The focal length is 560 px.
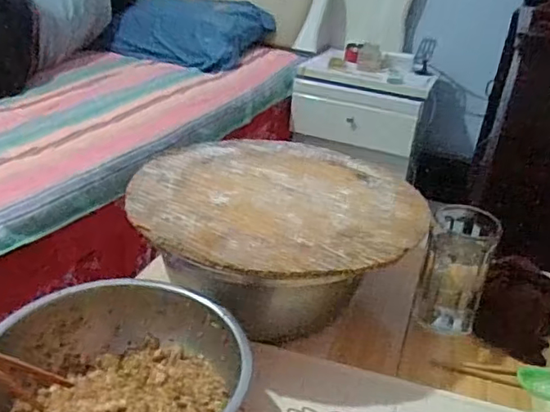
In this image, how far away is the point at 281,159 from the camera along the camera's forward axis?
0.790m

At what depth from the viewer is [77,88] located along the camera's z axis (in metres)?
1.528

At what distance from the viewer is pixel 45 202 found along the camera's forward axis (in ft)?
3.289

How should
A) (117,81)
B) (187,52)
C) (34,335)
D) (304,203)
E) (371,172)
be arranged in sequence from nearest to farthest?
(34,335) → (304,203) → (371,172) → (117,81) → (187,52)

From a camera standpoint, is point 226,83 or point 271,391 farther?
point 226,83

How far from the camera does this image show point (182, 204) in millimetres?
641

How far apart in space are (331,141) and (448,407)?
1.454m

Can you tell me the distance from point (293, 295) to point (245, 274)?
12.6cm

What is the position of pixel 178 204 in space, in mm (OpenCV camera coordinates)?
(-111, -1, 638)

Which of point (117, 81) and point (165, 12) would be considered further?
point (165, 12)

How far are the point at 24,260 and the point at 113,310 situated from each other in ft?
1.370

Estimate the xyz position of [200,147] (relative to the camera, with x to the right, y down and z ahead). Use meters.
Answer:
(-0.110, -0.087, 0.822)

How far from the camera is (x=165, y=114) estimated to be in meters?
1.414

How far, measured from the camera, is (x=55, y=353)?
55.0cm

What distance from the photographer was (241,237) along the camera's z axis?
0.581m

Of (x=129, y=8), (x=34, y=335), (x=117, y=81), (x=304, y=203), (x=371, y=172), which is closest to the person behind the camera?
(x=34, y=335)

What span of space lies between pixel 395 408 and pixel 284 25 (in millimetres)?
1774

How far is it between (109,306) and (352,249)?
0.260m

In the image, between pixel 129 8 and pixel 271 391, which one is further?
pixel 129 8

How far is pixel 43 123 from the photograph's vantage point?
4.095ft

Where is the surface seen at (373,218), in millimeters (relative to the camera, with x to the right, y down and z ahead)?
(115, 15, 646)

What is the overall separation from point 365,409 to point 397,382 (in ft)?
0.181

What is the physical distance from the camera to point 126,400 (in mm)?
497
